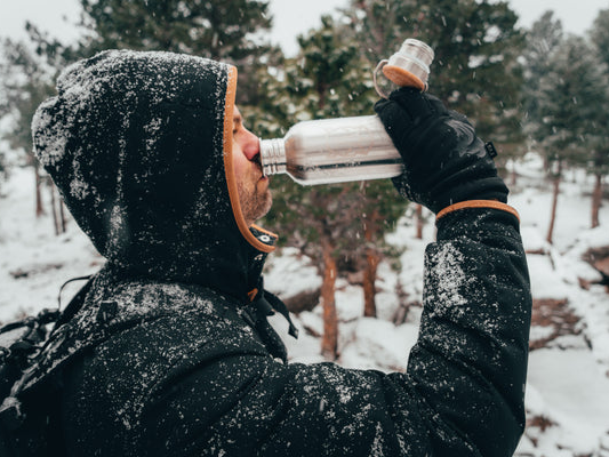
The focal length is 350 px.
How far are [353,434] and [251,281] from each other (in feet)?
2.82

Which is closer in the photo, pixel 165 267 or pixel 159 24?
pixel 165 267

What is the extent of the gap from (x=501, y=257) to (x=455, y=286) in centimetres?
17

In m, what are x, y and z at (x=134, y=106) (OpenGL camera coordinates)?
(-0.58, 0.42, -1.19)

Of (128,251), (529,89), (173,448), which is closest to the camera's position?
(173,448)

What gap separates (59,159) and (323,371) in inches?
45.6

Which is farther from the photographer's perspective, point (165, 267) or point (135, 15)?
point (135, 15)

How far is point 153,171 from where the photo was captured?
1191 millimetres

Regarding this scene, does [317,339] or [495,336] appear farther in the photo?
[317,339]

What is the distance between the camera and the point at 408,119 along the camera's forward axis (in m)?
1.43

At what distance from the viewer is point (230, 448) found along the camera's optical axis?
857 mm

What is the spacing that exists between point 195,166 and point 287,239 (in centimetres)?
595

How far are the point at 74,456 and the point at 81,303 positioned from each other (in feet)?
2.29

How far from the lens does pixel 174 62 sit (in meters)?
1.29

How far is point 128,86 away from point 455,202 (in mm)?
1221

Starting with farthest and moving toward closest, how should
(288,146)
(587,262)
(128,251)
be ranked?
(587,262) > (288,146) > (128,251)

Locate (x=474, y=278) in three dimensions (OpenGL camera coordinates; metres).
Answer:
(0.51, -0.15, -1.06)

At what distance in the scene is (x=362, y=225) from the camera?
289 inches

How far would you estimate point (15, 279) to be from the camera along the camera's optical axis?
12545 mm

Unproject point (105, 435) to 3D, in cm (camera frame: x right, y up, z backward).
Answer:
(-52, -54, -90)

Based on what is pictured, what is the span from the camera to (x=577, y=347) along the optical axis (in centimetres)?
873

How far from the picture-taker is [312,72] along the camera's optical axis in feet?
21.4

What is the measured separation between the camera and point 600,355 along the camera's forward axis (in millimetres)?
9910
